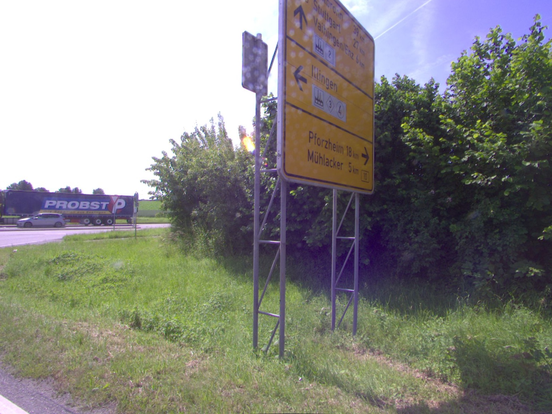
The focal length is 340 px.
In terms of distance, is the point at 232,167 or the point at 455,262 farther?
the point at 232,167

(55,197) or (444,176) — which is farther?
(55,197)

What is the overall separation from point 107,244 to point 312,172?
16525 mm

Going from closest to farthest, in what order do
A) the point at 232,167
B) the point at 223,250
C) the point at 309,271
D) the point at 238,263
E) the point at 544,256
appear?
the point at 544,256 → the point at 309,271 → the point at 232,167 → the point at 238,263 → the point at 223,250

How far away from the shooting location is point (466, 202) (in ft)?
23.3

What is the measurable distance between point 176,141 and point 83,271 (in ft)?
20.6

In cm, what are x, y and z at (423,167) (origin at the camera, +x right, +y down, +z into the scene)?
(364, -93, 825)

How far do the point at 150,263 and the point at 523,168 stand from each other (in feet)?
33.8

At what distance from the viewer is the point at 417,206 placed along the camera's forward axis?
740 centimetres

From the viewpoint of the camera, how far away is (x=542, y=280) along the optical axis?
5.80 metres

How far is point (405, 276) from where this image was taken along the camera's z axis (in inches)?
292

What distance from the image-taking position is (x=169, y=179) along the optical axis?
1486 centimetres

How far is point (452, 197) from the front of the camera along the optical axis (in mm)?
6965

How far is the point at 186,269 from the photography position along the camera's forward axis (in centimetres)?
957

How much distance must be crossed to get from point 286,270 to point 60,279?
21.3 ft

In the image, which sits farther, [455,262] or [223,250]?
[223,250]

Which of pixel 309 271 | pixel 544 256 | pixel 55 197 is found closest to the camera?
pixel 544 256

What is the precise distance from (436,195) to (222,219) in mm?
6629

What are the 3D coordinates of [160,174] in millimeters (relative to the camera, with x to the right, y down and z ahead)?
(-4920, -1335, 14673)

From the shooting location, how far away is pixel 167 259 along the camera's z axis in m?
11.5

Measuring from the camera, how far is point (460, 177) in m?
7.22

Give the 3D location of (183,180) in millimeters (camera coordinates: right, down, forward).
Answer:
(-3739, -1033, 13826)

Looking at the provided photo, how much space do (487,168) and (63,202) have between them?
1852 inches
